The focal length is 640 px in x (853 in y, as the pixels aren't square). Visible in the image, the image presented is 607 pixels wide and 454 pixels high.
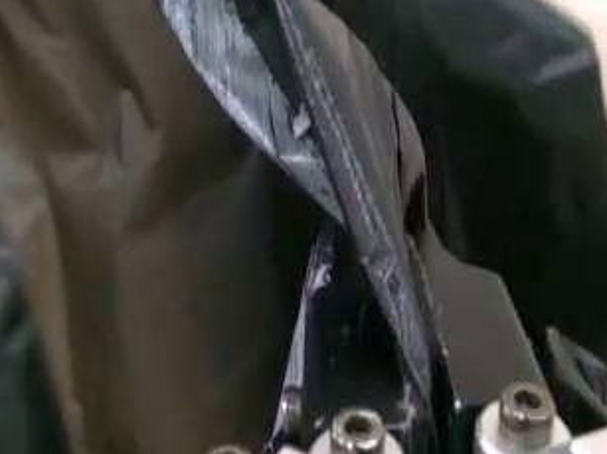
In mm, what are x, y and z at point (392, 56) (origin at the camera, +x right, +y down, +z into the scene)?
(49, -71, 355)

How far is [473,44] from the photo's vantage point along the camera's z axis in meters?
0.342

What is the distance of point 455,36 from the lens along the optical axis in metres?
0.343

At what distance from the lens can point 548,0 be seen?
352 mm

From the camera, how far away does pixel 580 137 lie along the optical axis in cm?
33.7

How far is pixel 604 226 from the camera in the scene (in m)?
0.345

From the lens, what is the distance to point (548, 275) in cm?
36.2

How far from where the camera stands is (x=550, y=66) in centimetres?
33.4

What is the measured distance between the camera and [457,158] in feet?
1.180

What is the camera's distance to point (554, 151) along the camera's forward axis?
1.122ft
